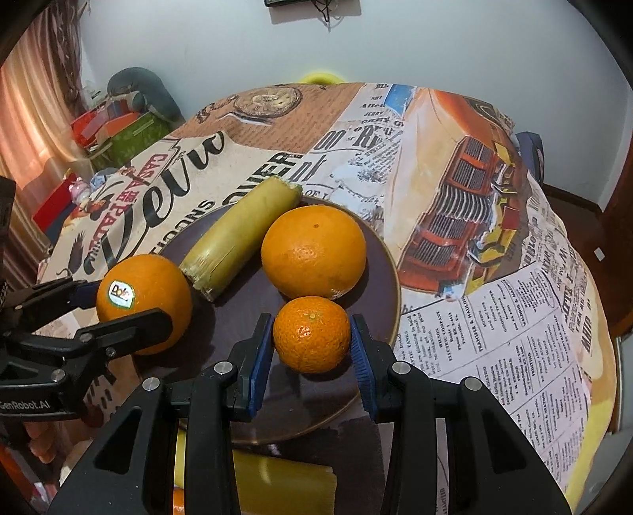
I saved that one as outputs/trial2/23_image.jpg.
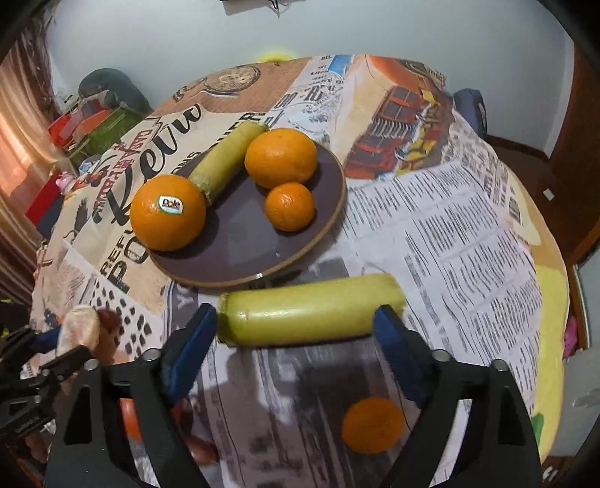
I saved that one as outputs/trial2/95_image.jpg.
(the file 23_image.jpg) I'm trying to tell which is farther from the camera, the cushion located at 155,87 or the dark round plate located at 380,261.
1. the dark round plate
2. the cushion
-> 2.
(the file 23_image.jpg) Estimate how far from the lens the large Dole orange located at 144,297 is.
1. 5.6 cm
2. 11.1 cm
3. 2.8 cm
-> 2.
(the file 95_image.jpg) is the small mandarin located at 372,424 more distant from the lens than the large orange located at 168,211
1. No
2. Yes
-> 1.
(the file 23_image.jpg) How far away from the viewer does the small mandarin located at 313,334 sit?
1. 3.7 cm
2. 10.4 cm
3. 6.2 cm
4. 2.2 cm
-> 2.
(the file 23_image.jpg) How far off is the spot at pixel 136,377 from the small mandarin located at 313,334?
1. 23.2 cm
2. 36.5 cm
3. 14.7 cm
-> 3.
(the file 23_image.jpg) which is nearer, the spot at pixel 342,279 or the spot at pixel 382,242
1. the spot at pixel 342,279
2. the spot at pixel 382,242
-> 1.
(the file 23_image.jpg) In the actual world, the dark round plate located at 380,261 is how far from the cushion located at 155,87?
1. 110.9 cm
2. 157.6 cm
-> 2.
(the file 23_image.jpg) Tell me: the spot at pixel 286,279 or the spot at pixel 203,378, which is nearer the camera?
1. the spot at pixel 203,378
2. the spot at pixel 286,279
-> 1.
